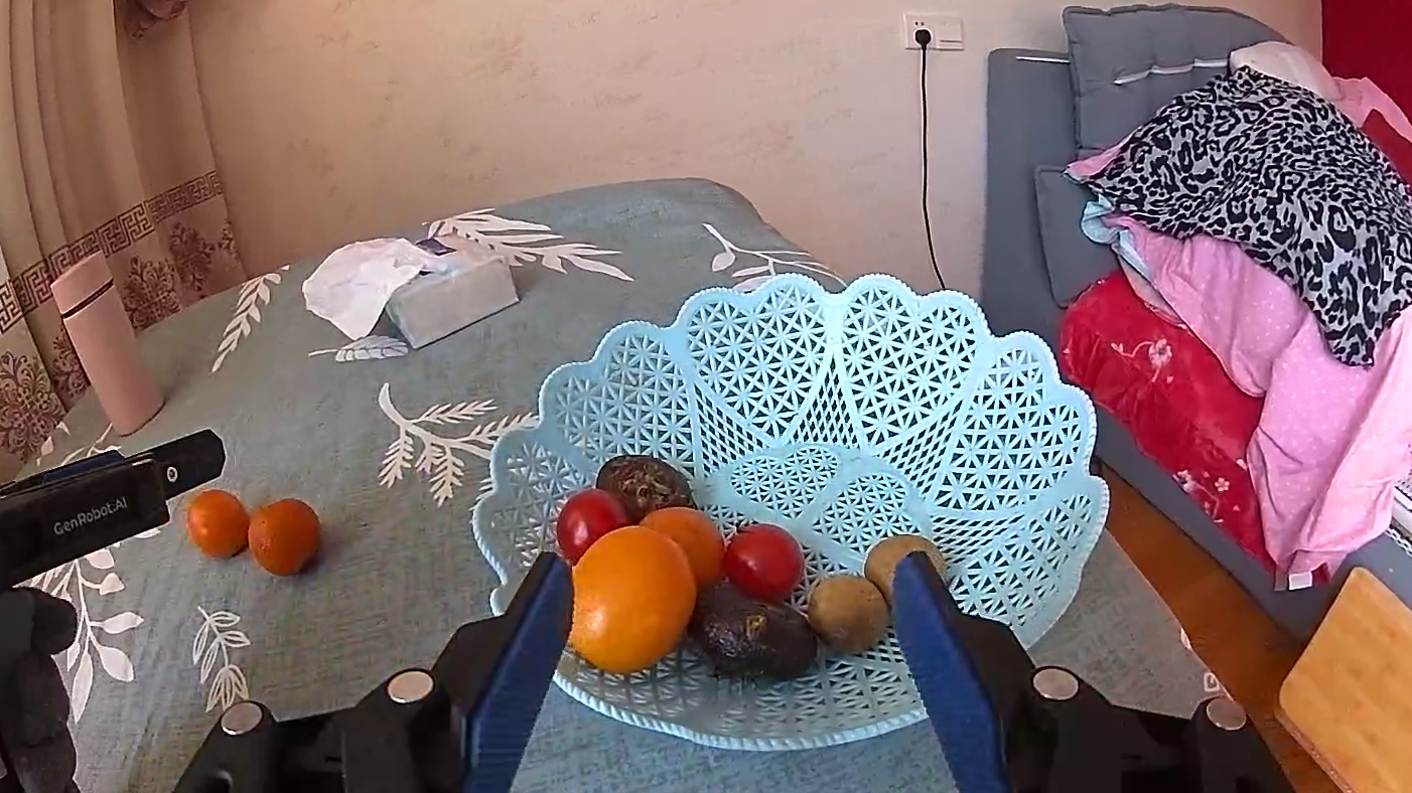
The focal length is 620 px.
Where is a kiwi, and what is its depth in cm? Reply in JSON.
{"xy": [848, 613], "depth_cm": 18.0}
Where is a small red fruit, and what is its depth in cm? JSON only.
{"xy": [591, 513], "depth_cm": 21.1}
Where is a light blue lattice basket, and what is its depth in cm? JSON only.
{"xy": [860, 414], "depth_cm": 27.5}
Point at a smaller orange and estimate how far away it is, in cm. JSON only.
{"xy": [283, 531], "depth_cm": 22.6}
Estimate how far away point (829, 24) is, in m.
1.12
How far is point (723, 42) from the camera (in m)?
1.08
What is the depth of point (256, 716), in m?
0.06
